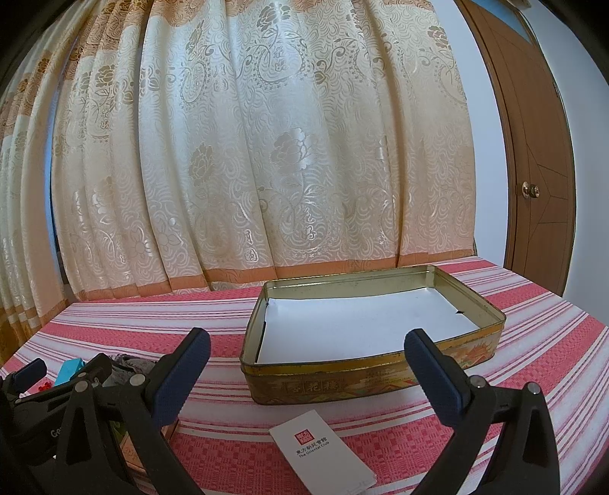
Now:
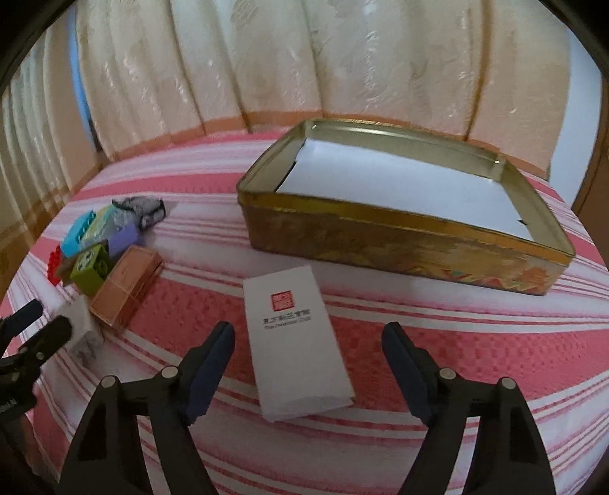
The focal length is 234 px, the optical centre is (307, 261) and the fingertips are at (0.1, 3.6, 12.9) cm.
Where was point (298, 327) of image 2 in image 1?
[322, 450]
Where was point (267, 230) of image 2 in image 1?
[269, 390]
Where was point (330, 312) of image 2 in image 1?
[338, 435]
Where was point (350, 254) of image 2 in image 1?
[336, 393]
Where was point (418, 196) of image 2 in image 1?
[372, 326]
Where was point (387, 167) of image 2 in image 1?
[341, 311]
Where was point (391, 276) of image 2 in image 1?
[369, 398]
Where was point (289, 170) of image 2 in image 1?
[263, 331]
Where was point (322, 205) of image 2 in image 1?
[312, 367]
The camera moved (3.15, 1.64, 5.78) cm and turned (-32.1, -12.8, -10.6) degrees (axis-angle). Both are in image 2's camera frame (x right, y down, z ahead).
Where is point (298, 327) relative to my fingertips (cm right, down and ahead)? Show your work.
In image 1: (322, 450)
Lens distortion: too large to triangulate
Depth by eye ≈ 11.0 cm
Right of the camera = (x - centre x) × depth / focal length = (298 - 307) × 11.0 / 234 = -0.4 cm
Down from the camera = (y - centre y) × depth / focal length = (327 - 261) × 11.0 / 234 = 3.1 cm
From the fingertips = (right, down, depth) - fingertips = (-0.4, 3.1, 11.0) - (0.1, 3.6, 12.9) = (-0.5, -0.5, -1.9) cm
Would closing now pinch that exact spot? yes
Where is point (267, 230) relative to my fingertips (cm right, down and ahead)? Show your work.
In image 1: (269, 390)
Lens distortion: too large to triangulate
Depth by eye ≈ 16.3 cm
Right of the camera = (x - centre x) × depth / focal length = (267 - 307) × 16.3 / 234 = -2.8 cm
Down from the camera = (y - centre y) × depth / focal length = (230 - 261) × 16.3 / 234 = -2.2 cm
From the fingertips = (right, down, depth) - fingertips = (-2.8, -2.2, 16.3) - (0.1, 3.6, 12.9) = (-2.9, -5.8, 3.4) cm
Would closing now pinch that exact spot? no
